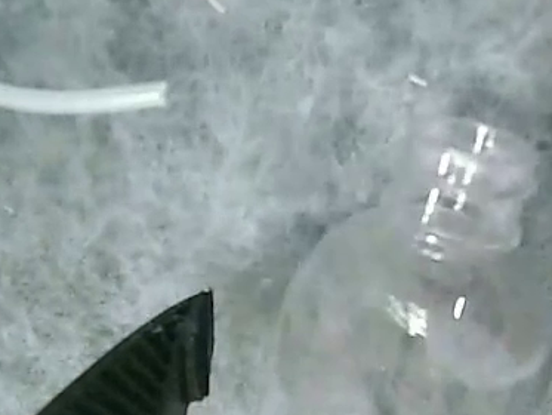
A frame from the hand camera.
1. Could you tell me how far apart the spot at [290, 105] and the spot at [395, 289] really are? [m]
0.042 m.
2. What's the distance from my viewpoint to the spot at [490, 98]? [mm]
101 mm.
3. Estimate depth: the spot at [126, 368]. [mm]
107 mm.
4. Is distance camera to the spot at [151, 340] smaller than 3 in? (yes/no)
No.
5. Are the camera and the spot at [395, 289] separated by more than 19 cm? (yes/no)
No.
